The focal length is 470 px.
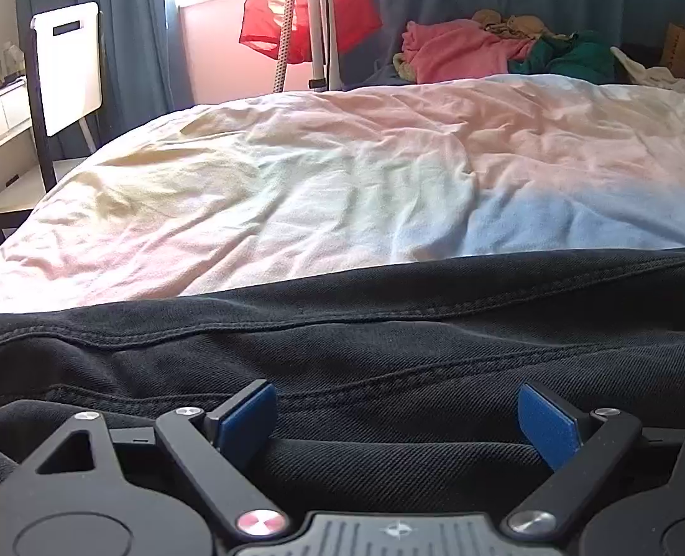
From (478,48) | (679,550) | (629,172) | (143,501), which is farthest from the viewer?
(478,48)

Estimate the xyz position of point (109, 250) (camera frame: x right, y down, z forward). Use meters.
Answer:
(-0.194, -0.023, 0.353)

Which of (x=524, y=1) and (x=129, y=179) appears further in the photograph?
(x=524, y=1)

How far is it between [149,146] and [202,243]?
250mm

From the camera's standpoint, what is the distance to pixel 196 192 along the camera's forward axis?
42.4cm

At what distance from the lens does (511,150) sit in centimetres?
46.5

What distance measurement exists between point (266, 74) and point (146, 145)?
139.8cm

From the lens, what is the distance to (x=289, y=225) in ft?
1.20

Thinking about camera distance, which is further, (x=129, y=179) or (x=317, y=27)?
(x=317, y=27)

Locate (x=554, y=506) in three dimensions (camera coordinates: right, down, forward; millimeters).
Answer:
(33, 37, 62)

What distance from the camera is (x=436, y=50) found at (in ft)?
4.60

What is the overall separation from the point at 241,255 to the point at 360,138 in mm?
235

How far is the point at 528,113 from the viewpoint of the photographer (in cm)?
53.2

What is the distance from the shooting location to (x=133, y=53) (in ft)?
5.28

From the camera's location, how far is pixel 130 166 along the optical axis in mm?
488

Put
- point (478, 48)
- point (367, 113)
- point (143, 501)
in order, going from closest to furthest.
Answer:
point (143, 501)
point (367, 113)
point (478, 48)

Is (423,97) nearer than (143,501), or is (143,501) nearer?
(143,501)

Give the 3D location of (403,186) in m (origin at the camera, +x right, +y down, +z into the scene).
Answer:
(0.053, -0.081, 0.406)

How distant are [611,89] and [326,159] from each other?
0.48m

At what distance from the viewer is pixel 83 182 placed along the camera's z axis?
478 mm

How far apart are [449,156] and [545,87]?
0.27 metres

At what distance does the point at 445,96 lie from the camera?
1.890 feet

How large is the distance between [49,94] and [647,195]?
1.44 meters
